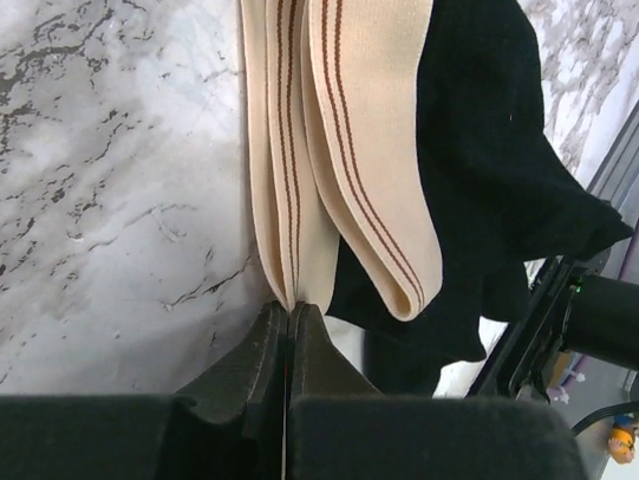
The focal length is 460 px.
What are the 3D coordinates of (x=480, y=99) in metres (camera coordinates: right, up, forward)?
(0.051, 0.044, 0.148)

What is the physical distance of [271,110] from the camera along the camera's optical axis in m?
0.13

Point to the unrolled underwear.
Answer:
(499,180)

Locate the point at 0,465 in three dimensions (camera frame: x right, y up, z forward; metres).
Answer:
(-0.022, -0.015, 0.030)

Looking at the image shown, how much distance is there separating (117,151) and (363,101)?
0.07m

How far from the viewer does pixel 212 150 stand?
126 millimetres

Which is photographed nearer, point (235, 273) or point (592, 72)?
point (235, 273)

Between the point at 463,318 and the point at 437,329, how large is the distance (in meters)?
0.01

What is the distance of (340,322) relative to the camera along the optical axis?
0.18 m

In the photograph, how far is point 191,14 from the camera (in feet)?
0.38

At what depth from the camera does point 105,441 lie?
0.03m

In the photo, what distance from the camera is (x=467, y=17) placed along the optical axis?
0.13 metres

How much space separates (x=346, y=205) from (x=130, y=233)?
0.06 m

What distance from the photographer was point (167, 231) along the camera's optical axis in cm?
12.1

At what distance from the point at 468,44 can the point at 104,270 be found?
11.9 centimetres

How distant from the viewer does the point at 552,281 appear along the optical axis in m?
0.34

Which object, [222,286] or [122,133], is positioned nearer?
[122,133]

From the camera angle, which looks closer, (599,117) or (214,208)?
(214,208)
